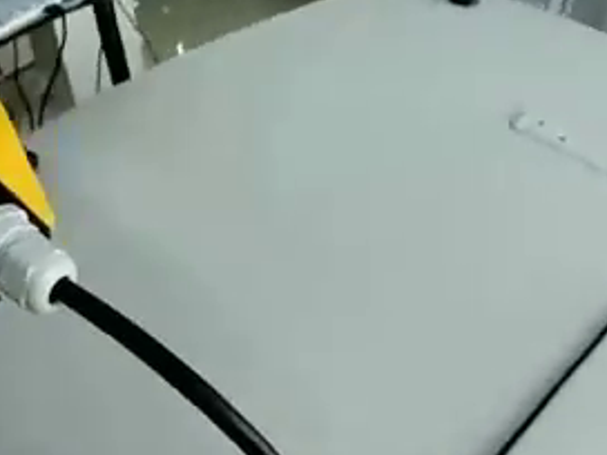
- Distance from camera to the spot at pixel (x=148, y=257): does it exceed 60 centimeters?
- No
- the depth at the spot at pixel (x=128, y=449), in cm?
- About 23.9 centimeters
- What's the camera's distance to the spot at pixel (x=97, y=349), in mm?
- About 289 millimeters
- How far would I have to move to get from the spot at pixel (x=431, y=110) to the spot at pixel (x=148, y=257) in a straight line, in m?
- About 0.349 meters
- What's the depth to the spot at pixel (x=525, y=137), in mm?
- About 478 millimeters
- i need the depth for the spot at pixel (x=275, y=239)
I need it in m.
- About 0.363 meters
